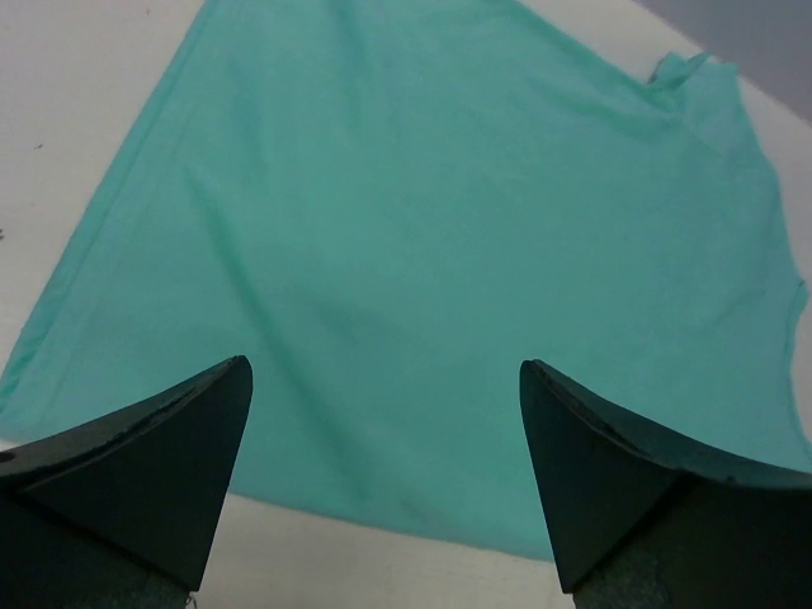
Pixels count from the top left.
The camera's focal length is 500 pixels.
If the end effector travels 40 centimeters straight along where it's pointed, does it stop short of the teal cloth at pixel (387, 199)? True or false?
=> False
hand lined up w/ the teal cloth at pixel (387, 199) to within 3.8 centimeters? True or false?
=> False
